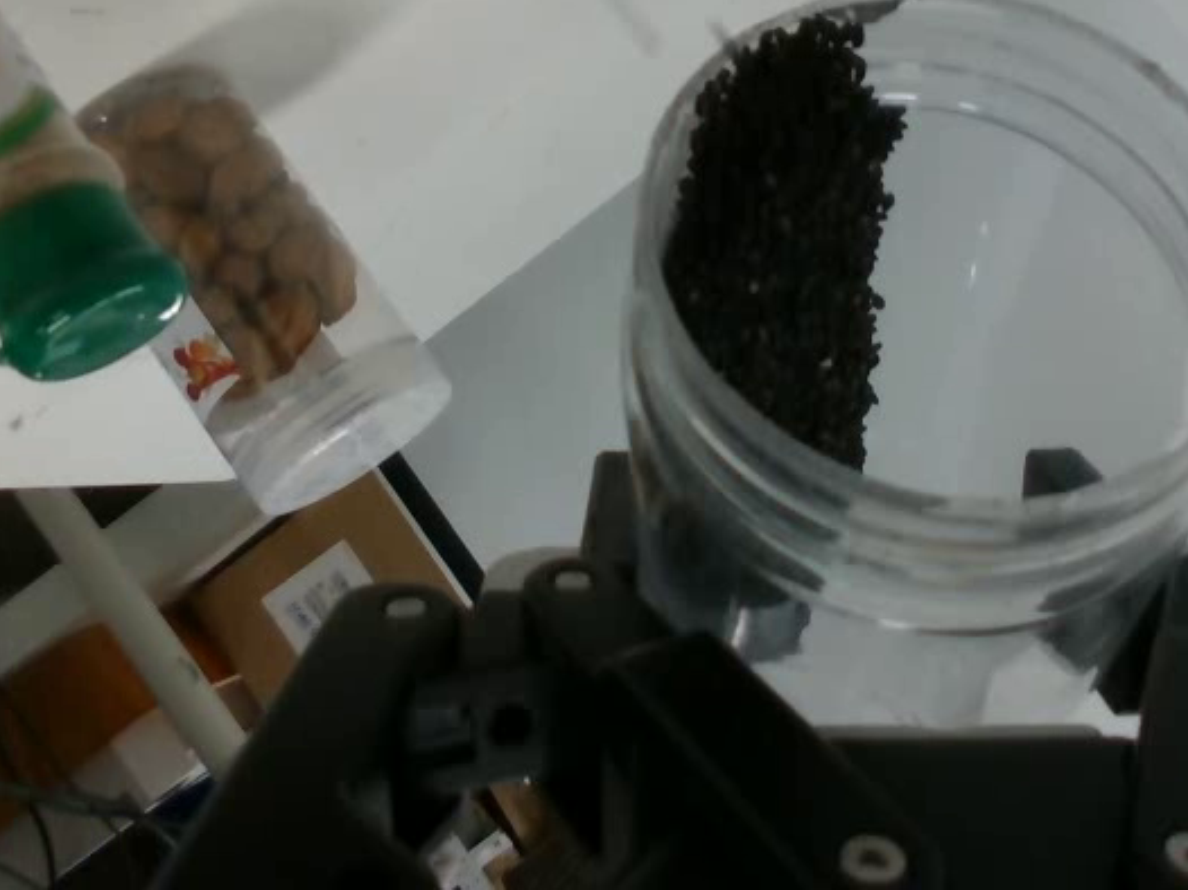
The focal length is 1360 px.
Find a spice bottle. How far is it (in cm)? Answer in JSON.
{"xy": [16, 199], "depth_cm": 25.8}
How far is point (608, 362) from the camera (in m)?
1.070
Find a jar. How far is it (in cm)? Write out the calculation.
Location: (308, 380)
Endpoints: (113, 90), (369, 468)
Span in pixels = √((369 − 113)² + (468 − 90)²) = 457 px
Actual span ≈ 13.1 cm
Depth = focal length × actual span / span in pixels = 1360 × 13.1 / 457 = 39.0 cm
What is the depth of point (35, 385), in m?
0.524
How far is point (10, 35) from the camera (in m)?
0.279
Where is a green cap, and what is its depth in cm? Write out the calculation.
Location: (73, 281)
Endpoints: (30, 198), (112, 362)
Span in pixels = √((112 − 30)² + (362 − 198)²) = 183 px
Actual span ≈ 3.6 cm
Depth = focal length × actual span / span in pixels = 1360 × 3.6 / 183 = 26.8 cm
